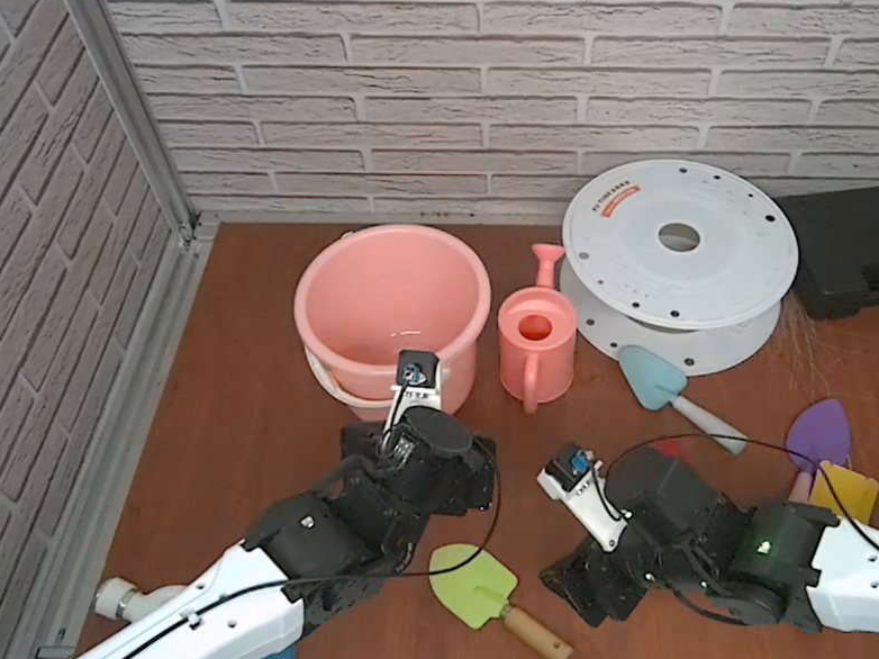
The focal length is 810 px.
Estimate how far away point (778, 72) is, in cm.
106.7
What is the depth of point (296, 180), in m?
1.214
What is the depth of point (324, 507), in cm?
58.1
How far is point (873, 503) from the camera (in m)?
0.927
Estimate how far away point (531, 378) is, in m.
0.939
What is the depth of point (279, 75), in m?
1.074
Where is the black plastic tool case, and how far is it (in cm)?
(861, 247), 108.1 cm
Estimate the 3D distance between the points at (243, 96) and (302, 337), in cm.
41.2
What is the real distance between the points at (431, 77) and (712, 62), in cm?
36.7
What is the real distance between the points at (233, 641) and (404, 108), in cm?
77.7
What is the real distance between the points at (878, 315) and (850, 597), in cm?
66.6
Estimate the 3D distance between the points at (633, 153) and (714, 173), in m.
0.119
